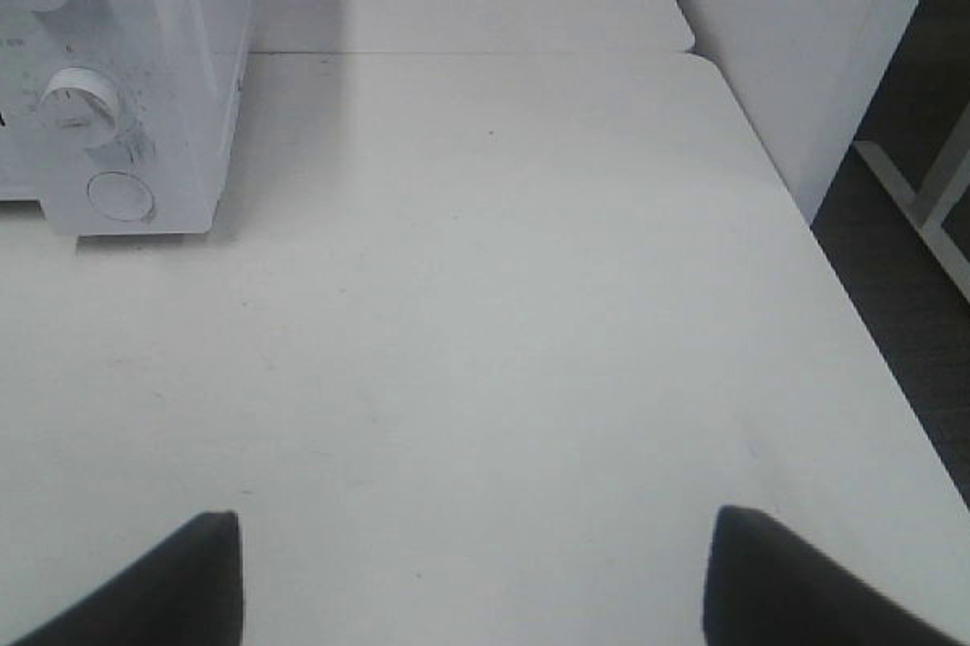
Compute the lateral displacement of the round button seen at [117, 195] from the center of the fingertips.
20.0 centimeters left
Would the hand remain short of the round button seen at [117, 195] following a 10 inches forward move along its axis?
yes
